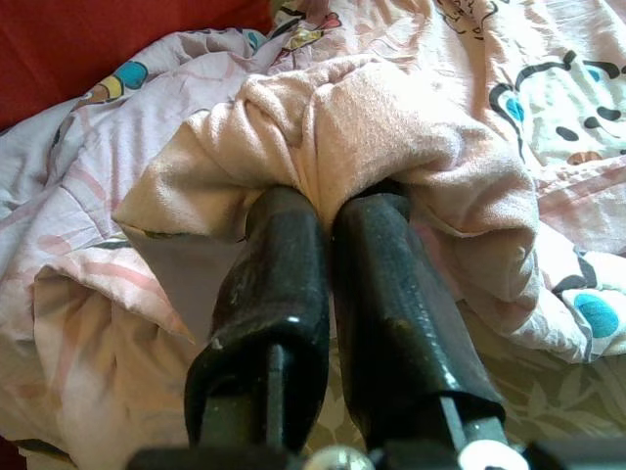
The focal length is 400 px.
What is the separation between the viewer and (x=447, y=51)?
0.49 meters

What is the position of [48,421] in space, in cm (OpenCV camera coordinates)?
(-19.1, 13.7, 28.3)

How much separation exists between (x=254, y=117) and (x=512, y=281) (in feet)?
0.28

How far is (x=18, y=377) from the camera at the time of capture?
0.927 ft

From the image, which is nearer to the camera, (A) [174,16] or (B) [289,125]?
(B) [289,125]

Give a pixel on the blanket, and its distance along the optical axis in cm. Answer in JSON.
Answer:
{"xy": [372, 128], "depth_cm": 8.2}

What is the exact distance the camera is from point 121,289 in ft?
0.84

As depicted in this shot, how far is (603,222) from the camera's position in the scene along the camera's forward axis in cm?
31.6

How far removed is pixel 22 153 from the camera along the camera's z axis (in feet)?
1.25

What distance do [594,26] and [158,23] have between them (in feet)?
1.78

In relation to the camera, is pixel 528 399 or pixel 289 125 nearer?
pixel 289 125

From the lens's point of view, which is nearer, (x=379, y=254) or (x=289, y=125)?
(x=379, y=254)

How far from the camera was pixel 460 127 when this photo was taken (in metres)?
0.09

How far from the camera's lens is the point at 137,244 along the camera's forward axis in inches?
4.18

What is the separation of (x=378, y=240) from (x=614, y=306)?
251mm

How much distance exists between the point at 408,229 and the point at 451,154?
0.03 metres

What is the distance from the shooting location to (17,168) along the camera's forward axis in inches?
14.64

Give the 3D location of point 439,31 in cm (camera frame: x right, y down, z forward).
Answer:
(16.8, -26.2, 50.6)
